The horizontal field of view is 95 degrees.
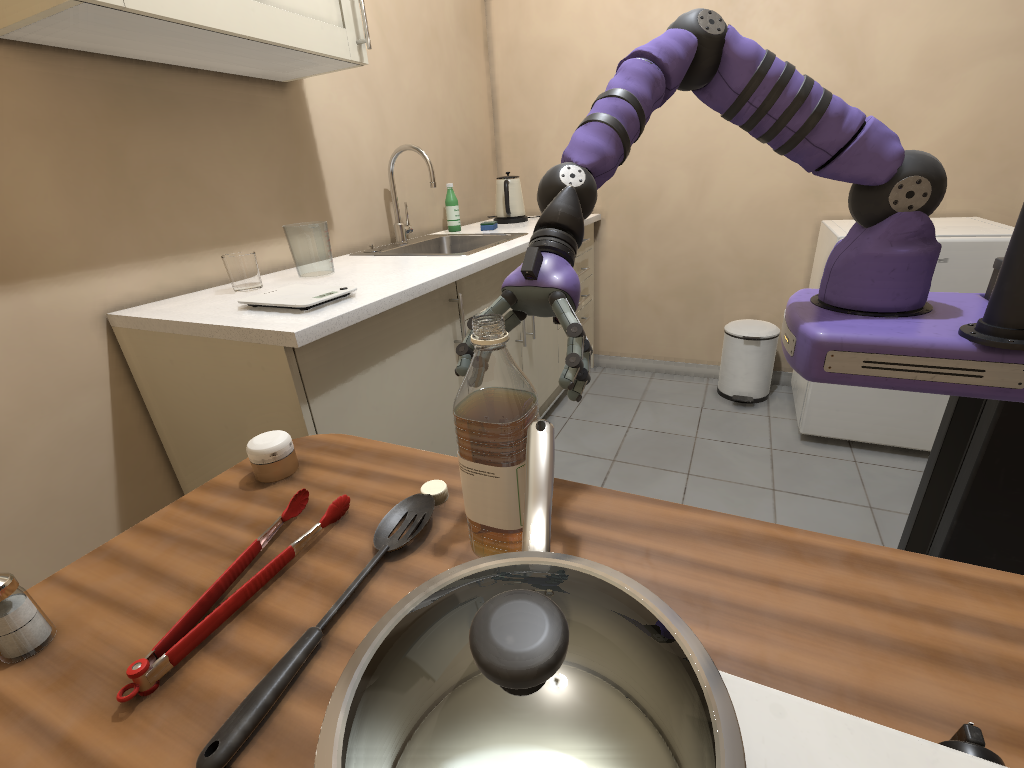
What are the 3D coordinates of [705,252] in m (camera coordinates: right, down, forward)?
(1.005, -0.683, 2.445)

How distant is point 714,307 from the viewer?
253.3 cm

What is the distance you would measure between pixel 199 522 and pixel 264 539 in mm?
133

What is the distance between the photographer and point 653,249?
100.24 inches

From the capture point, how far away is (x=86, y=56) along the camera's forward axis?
102.4 centimetres

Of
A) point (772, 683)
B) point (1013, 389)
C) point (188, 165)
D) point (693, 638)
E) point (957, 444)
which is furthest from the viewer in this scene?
point (188, 165)

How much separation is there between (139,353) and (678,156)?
234.0cm

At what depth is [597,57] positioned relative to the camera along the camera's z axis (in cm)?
230.1

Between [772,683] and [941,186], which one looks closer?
[772,683]

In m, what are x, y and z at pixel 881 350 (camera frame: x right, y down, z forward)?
(0.505, -0.046, 0.644)

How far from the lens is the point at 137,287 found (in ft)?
3.811

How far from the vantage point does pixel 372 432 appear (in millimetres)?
1138

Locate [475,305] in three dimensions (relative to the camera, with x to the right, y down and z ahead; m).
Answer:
(-0.118, -0.254, 1.520)

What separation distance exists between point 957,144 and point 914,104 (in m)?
0.236

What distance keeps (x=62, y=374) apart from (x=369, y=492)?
0.907 metres

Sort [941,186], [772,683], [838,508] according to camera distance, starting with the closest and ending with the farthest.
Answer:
[772,683] < [941,186] < [838,508]

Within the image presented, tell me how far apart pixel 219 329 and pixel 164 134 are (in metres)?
0.630

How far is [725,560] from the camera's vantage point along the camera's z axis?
0.507m

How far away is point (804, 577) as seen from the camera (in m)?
0.480

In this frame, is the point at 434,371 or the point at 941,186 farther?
the point at 434,371

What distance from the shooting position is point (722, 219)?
235.3cm

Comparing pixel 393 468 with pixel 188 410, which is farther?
pixel 188 410

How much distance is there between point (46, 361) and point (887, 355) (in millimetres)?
1571
